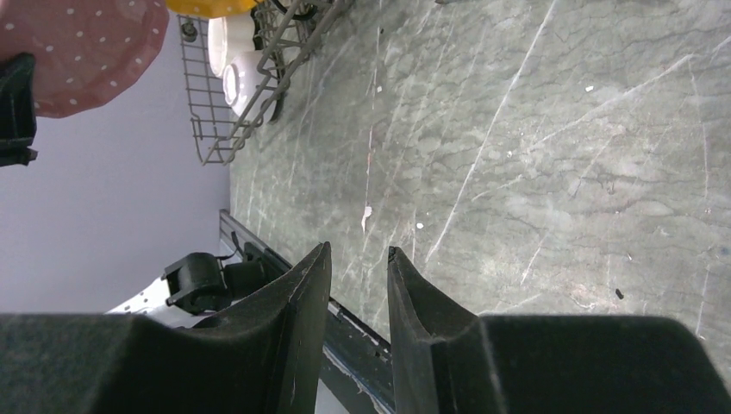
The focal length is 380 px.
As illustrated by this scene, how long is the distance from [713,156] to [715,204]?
23mm

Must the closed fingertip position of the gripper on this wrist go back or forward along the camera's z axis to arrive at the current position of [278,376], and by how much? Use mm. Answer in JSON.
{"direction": "back", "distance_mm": 79}

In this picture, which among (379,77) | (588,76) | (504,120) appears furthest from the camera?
(379,77)

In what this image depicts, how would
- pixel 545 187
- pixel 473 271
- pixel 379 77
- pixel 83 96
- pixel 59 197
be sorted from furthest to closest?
pixel 59 197
pixel 83 96
pixel 379 77
pixel 473 271
pixel 545 187

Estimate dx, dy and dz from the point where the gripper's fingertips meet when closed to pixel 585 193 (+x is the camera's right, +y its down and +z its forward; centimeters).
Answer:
(13.3, -2.6, 7.2)

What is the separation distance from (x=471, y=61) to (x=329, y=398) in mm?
442

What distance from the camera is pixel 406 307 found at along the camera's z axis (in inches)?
3.30

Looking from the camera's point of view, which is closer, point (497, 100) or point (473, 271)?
point (497, 100)

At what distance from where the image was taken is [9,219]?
0.66 meters

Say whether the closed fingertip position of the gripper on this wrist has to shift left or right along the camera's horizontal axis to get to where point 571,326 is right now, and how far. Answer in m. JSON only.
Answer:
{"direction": "right", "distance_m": 0.023}

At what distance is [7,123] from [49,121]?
40.1 cm

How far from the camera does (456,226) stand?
0.30m

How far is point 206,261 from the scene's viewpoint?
1.895 feet

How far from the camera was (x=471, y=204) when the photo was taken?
29.1cm

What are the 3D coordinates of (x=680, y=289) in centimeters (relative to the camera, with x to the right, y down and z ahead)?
(15.7, 4.3, 18.8)

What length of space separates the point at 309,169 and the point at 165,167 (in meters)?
0.45

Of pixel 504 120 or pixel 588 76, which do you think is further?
pixel 504 120

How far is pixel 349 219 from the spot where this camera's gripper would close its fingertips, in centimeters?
28.4

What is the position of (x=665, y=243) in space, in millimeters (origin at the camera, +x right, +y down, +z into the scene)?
(152, 20, 192)

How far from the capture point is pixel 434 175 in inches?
12.60

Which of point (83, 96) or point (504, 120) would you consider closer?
point (504, 120)

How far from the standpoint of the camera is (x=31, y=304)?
0.70 metres

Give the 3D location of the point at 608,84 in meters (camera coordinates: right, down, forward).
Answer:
(0.132, -0.067, 0.208)

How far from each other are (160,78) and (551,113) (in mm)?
768

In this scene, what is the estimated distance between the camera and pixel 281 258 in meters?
0.61

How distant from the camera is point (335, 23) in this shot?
42.9 centimetres

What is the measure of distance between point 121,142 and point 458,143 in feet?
2.34
